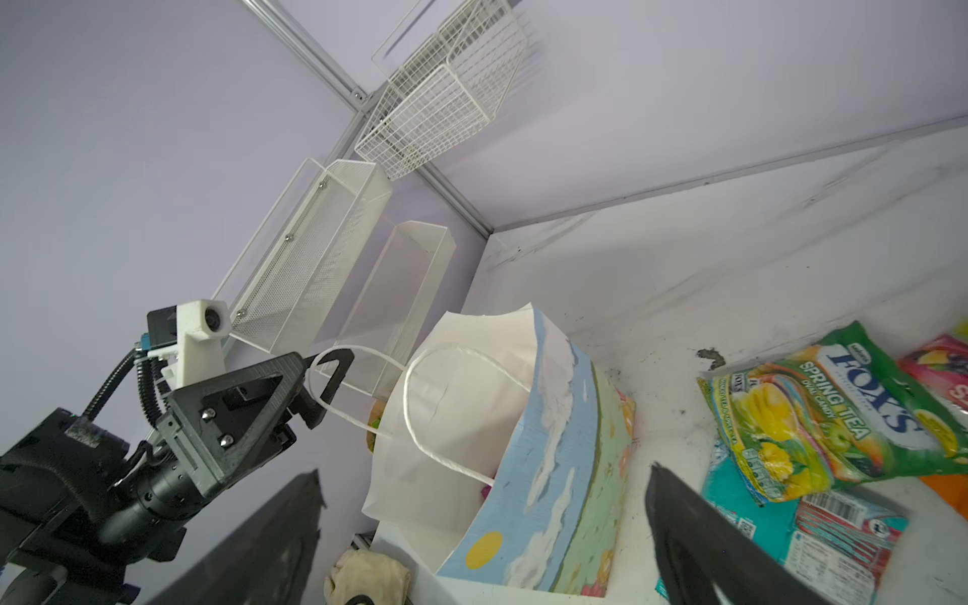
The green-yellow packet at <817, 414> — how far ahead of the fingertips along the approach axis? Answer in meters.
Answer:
0.167
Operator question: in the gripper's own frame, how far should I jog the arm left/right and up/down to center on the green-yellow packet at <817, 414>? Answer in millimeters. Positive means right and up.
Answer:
(303, -138)
